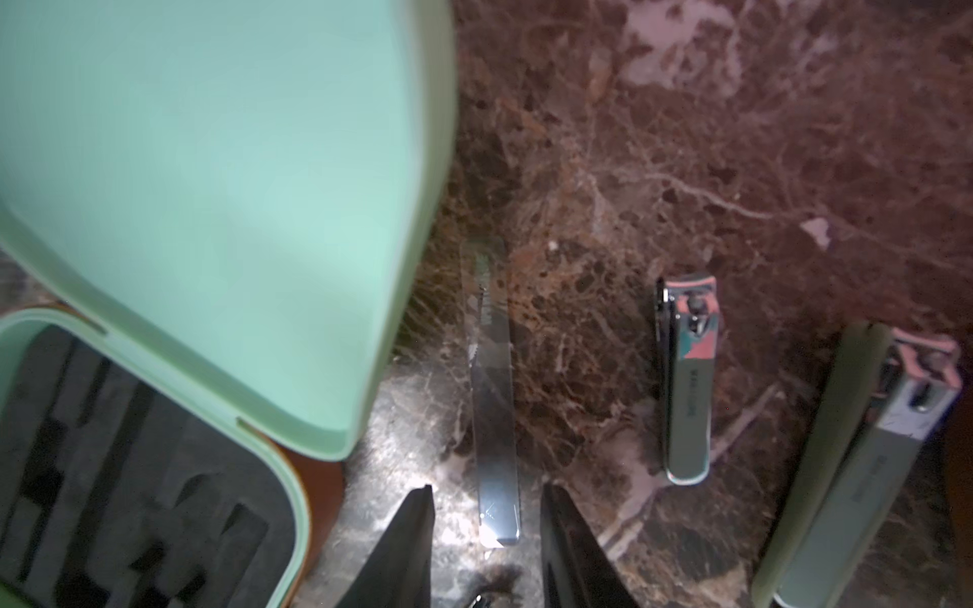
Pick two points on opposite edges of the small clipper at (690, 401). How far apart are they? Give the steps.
Physical size ≈ 5.9 cm
Edge pixels: (686, 276), (694, 484)
Size in the image = √((694 − 686)² + (484 − 276)²) = 208 px
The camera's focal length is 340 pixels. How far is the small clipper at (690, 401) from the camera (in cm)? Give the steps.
Depth = focal length × physical size / size in the image = 340 × 5.9 / 208 = 9.6 cm
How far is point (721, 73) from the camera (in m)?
0.090
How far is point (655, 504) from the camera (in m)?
0.105
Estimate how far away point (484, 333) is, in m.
0.103
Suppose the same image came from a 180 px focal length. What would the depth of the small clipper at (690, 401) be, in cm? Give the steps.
Depth = focal length × physical size / size in the image = 180 × 5.9 / 208 = 5.1 cm
